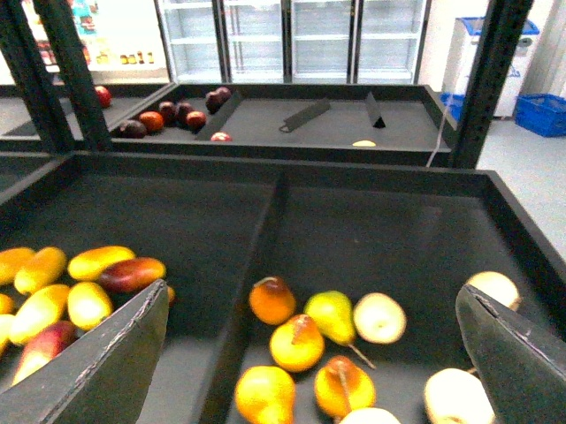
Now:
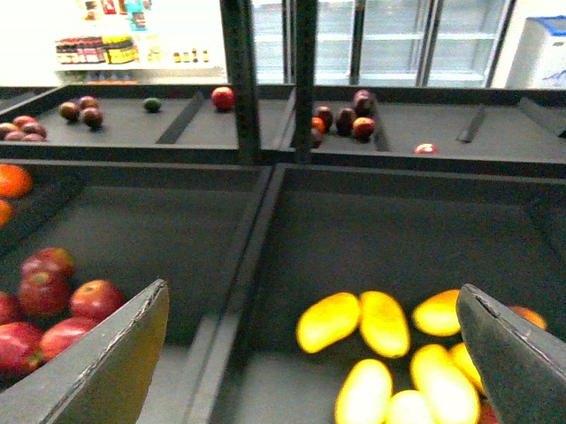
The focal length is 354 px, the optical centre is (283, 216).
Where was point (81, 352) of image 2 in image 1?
on the gripper
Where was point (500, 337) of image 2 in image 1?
on the gripper
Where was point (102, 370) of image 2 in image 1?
on the gripper
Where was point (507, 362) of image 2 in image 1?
on the gripper
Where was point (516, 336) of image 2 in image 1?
on the gripper
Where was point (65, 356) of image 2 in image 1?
on the gripper
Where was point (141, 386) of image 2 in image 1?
on the gripper
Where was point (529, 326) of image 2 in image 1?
on the gripper
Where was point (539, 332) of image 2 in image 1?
on the gripper
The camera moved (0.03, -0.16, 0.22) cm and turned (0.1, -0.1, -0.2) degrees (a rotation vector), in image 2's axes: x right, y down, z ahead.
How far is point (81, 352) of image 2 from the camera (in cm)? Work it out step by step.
In image 1: it moves with the camera, so can't triangulate
Estimated depth ≈ 7.0 cm
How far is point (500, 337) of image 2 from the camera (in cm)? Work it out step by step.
In image 1: it moves with the camera, so can't triangulate
Estimated depth ≈ 8.2 cm
